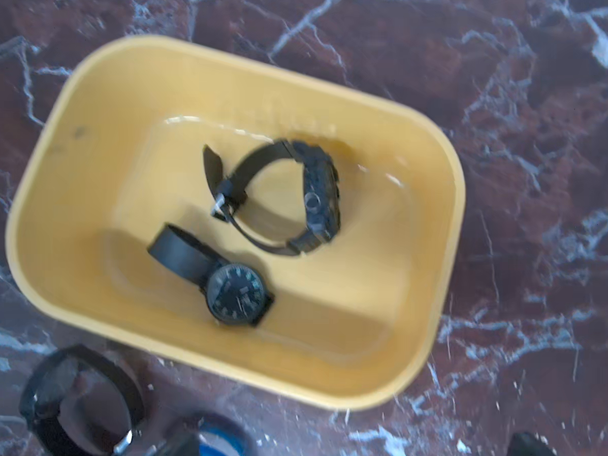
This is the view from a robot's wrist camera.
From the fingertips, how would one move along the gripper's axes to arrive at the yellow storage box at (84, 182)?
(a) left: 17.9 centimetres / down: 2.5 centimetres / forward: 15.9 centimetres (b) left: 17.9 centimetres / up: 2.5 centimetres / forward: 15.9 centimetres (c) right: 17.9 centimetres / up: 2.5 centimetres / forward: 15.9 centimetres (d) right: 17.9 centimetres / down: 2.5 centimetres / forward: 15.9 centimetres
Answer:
b
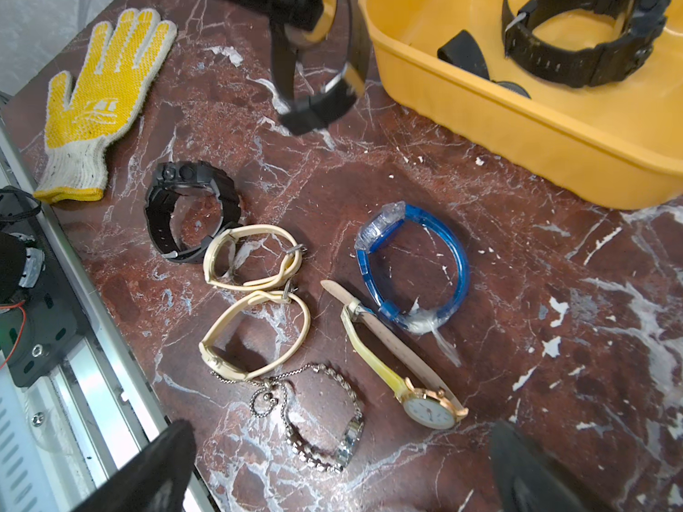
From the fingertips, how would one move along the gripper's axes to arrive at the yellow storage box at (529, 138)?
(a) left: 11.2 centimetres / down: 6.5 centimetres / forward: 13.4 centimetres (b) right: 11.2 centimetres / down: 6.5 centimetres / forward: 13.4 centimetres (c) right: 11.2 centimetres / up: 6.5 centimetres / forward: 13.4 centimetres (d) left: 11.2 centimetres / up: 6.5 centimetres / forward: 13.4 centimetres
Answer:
c
